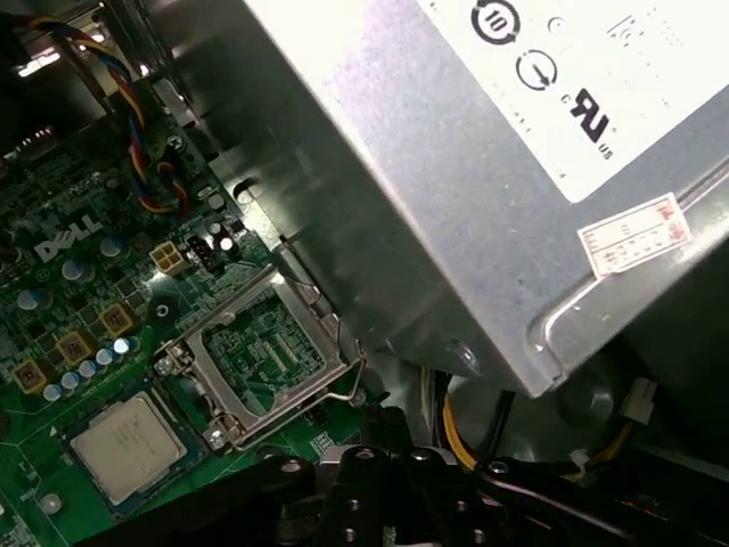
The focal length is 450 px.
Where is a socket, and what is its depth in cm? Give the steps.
Position in the image: (263, 353)
Opposite edges: (211, 398), (318, 317)
Apparent span = sqrt((318 - 211)**2 + (398 - 317)**2) = 134 px
Physical span ~ 5.4 cm
Distance = focal length * physical span / apparent span = 450 * 5.4 / 134 = 18.1 cm
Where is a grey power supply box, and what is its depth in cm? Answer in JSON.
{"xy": [456, 171], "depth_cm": 5.5}
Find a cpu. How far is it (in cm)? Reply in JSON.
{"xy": [127, 446], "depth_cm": 17.2}
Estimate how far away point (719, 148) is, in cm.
6.1
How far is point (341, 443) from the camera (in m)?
0.188
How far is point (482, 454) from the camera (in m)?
0.207
